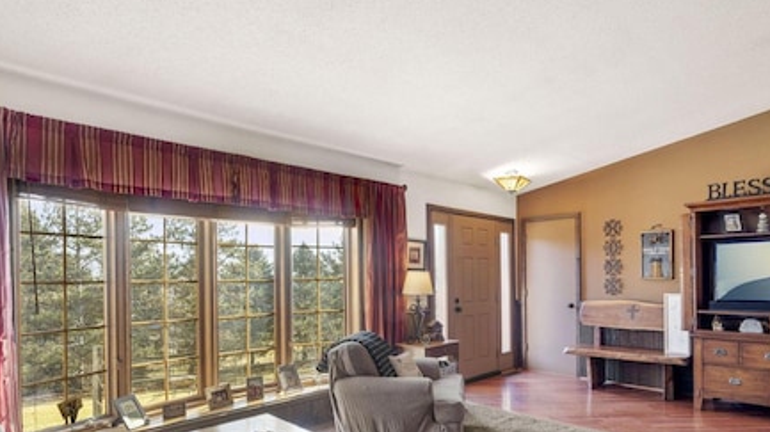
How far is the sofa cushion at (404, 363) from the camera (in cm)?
357.0
